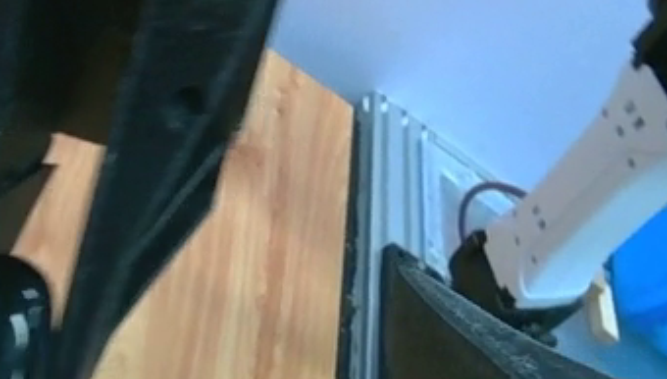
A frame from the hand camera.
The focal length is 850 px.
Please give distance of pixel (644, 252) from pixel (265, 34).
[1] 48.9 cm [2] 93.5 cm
[2]
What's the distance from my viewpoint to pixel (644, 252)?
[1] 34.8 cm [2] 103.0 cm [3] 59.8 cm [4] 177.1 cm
[2]
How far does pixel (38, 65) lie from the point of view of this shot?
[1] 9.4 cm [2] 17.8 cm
[2]
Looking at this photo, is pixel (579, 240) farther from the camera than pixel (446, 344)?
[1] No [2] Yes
[2]
